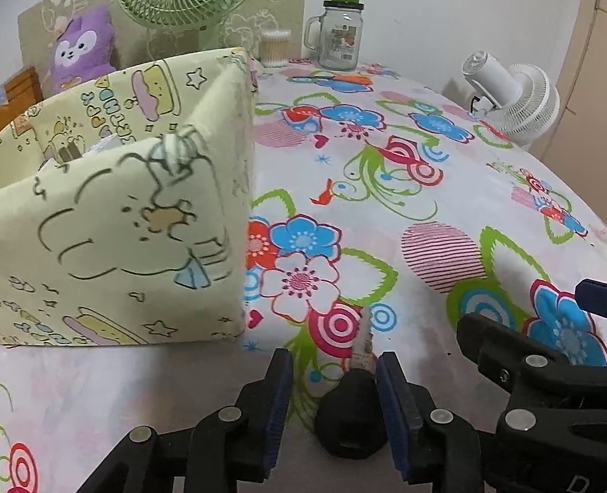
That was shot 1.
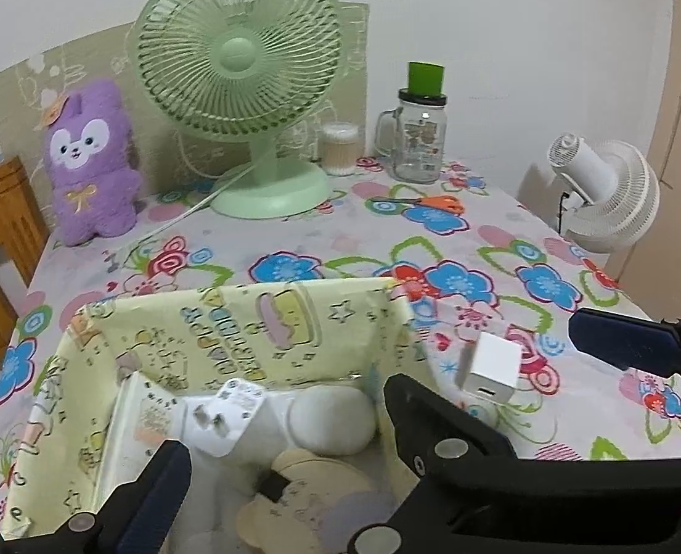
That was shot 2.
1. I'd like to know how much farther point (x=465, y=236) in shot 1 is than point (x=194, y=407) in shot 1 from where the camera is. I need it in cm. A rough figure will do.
8cm.
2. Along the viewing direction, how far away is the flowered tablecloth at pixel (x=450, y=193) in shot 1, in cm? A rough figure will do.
22cm.
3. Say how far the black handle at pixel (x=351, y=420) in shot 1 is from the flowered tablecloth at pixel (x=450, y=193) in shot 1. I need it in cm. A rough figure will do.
19cm.
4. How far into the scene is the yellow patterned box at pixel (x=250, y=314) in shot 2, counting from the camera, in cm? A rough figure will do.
21cm.
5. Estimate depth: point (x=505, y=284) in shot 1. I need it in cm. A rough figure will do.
16cm.
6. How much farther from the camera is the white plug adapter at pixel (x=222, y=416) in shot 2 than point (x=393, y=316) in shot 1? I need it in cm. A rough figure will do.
4cm.
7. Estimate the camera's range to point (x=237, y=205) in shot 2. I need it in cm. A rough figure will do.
47cm.
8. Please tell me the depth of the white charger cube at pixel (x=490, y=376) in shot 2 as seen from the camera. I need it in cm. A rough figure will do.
25cm.
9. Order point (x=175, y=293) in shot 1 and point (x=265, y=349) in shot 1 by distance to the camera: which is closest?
Point (x=175, y=293) in shot 1.
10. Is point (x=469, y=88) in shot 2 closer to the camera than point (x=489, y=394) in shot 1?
No.
